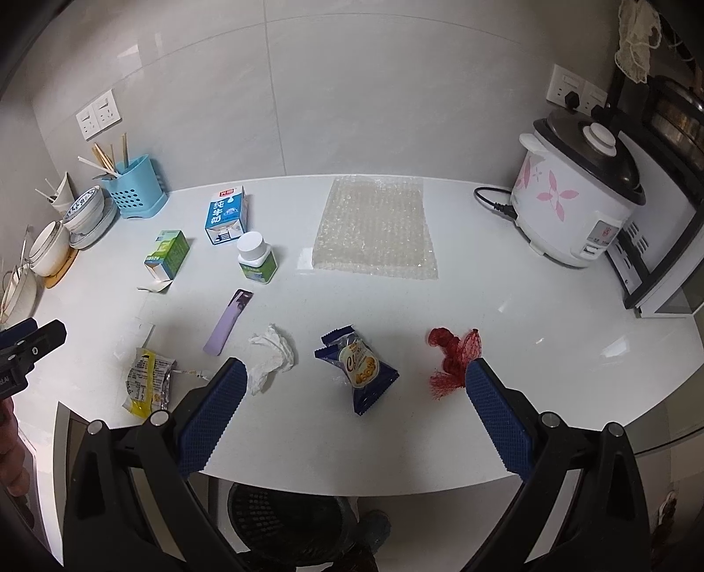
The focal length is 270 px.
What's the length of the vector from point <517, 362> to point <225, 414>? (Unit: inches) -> I'd say 13.6in.
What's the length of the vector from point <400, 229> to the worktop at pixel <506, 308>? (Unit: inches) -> I'd say 8.3in.
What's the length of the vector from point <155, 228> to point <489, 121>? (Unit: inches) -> I'd say 28.6in.
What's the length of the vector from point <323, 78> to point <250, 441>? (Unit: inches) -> I'd say 21.6in.
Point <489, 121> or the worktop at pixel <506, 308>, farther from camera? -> Point <489, 121> is farther.
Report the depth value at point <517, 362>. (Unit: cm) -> It's about 30.5cm away.
